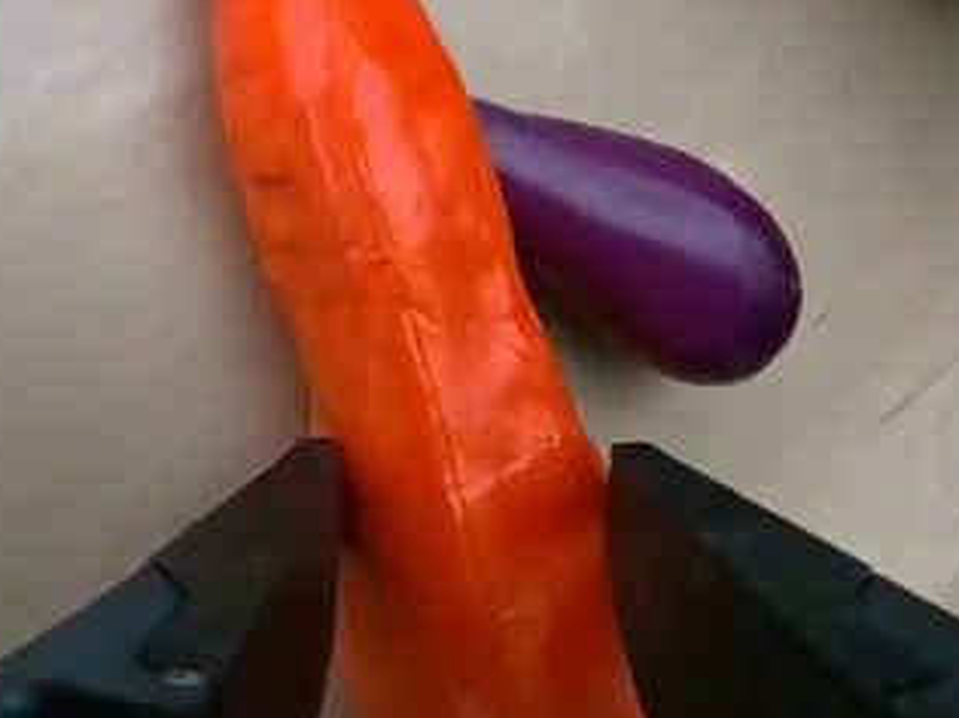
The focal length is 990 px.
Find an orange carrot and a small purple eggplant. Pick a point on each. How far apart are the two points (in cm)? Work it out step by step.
Orange carrot: pixel (406, 275), depth: about 10.5 cm
Small purple eggplant: pixel (649, 238), depth: about 12.9 cm
Difference across the image: about 3.4 cm
Depth difference = 12.9 - 10.5 = 2.4 cm
Distance = sqrt(difference across the image^2 + depth difference^2) = sqrt(3.4^2 + 2.4^2) = 4.2 cm
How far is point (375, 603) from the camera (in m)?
0.11
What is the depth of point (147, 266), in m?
0.12
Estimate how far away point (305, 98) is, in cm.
10.7
